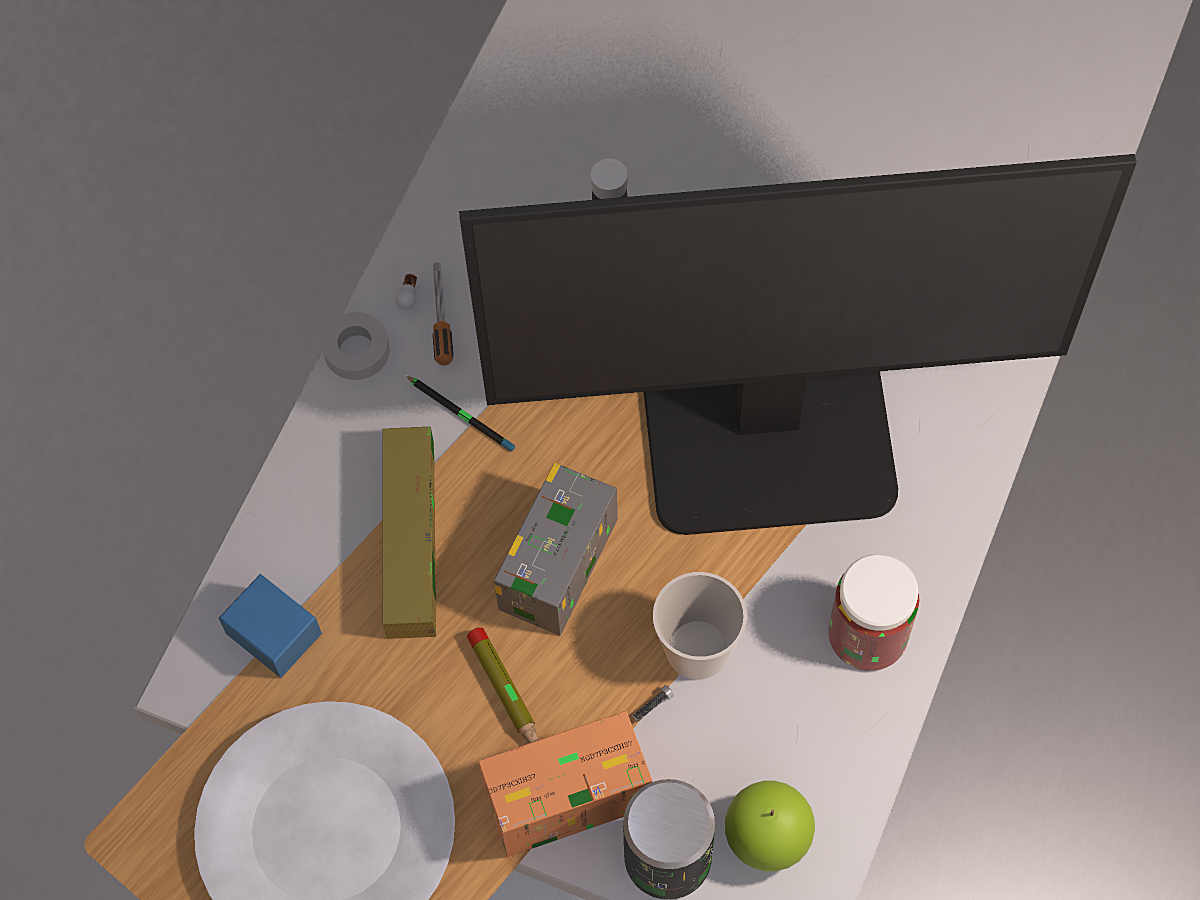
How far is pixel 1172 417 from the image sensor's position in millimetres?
2816

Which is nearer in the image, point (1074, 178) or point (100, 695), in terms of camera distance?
point (1074, 178)

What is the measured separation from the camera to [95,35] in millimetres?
3092

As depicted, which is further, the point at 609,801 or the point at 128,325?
the point at 128,325

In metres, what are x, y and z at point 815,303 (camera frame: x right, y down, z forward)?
(0.174, -0.119, 1.825)

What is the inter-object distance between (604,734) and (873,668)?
256 mm

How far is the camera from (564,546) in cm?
195.3

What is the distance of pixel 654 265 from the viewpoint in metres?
1.746

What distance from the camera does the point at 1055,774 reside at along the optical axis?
2.625 m

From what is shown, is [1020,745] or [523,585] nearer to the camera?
[523,585]

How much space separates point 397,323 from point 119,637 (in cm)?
78.4

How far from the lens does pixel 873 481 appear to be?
2041 mm

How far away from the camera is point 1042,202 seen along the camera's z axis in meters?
1.710

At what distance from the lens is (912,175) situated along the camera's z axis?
166.9 cm

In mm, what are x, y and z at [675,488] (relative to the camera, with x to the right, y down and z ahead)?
(68, 35, 2042)

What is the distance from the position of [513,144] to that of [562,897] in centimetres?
88.9

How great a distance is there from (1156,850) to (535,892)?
28.08 inches

